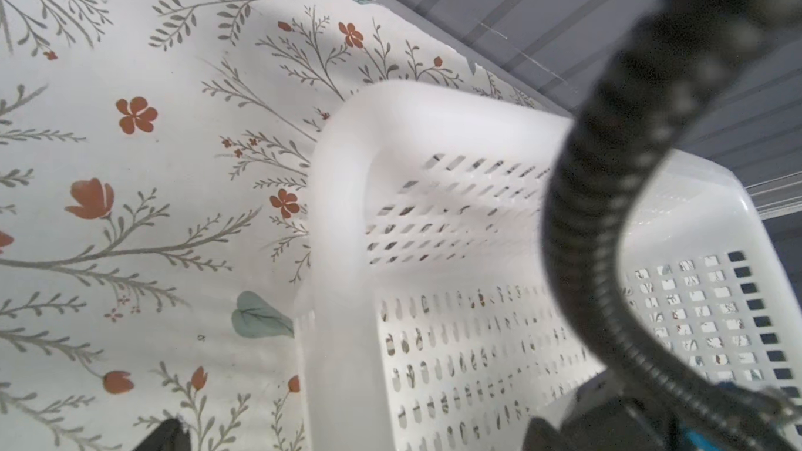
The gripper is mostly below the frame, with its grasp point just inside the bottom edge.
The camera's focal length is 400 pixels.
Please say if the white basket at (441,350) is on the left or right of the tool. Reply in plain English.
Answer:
For the white basket, it's right.
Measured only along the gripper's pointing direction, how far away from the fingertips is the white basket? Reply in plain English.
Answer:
10.2 cm ahead.
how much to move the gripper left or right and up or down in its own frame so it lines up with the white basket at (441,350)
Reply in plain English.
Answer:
The gripper should go 4.9 cm to the right and 7.4 cm down.
